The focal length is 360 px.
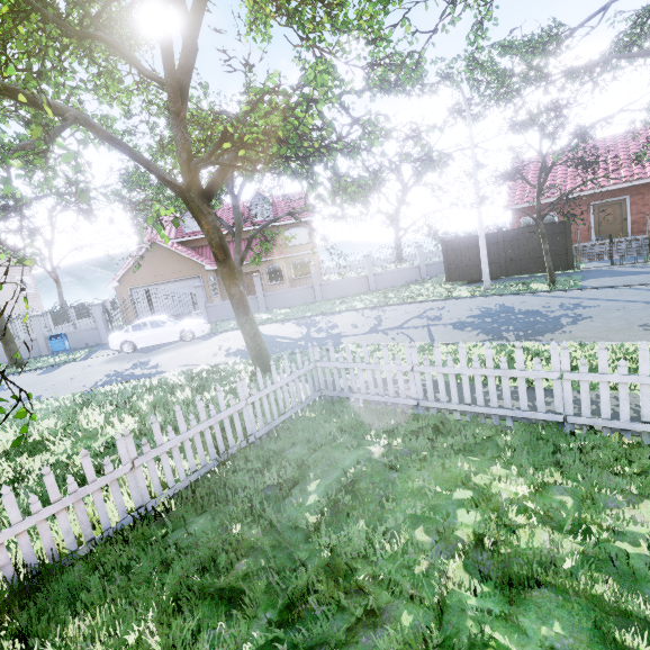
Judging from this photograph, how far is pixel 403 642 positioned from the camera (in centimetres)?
249

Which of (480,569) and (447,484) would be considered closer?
(480,569)

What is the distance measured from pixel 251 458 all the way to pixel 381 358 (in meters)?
4.85

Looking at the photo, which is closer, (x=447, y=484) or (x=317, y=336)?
(x=447, y=484)

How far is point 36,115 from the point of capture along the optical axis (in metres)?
3.48

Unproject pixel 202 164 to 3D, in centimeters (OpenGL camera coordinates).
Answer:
(-244, 323, -721)

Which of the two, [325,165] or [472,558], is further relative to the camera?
[325,165]

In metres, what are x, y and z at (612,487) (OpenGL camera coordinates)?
(2.78, -1.56, -3.45)

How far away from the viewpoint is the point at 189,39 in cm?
786

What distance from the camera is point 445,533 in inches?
131

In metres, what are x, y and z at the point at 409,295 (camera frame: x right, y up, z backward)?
(4.58, 1.62, -19.14)

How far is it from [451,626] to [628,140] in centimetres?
2857

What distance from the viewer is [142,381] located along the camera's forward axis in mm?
10992

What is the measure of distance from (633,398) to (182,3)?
11432 mm

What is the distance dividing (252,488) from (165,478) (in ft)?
4.72

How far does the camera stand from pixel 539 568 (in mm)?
2743

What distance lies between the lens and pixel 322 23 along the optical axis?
7.89m

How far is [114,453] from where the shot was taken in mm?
6344

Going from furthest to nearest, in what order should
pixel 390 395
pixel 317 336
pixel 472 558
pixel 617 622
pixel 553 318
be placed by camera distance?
pixel 317 336 > pixel 553 318 > pixel 390 395 > pixel 472 558 > pixel 617 622

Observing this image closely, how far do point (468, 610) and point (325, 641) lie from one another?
1.04 m

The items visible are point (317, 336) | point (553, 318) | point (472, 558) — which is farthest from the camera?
point (317, 336)

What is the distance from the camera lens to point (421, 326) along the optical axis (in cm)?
1217

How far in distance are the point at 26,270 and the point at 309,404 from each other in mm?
36184
